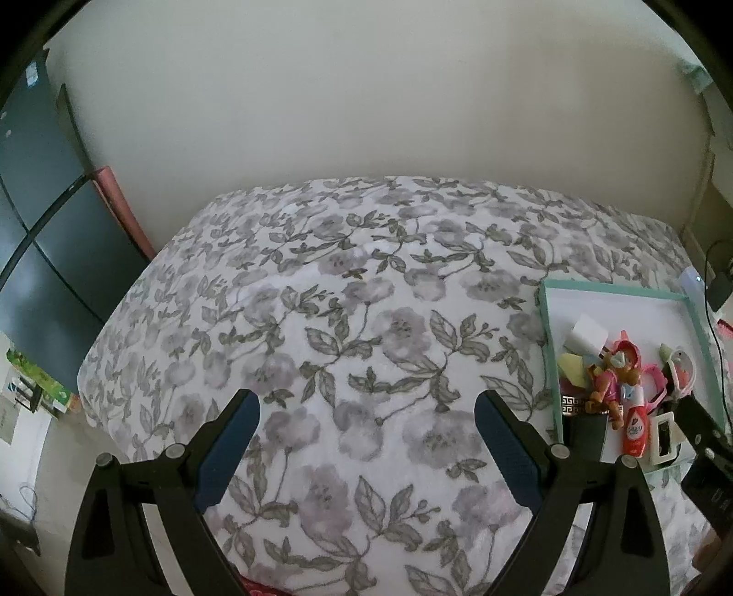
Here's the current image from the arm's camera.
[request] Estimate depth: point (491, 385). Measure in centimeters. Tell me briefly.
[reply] Point (491, 385) has a depth from the camera of 25.6 cm.
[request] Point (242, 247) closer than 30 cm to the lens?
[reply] No.
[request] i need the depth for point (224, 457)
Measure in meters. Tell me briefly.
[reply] Point (224, 457) appears at a camera distance of 0.076 m.
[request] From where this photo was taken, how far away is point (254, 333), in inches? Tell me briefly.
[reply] The estimated depth of point (254, 333) from the camera is 14.1 in.
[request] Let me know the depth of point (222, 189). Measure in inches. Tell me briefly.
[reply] The depth of point (222, 189) is 31.0 in.
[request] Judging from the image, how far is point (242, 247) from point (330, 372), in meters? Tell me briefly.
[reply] Point (242, 247) and point (330, 372) sit about 0.348 m from each other.
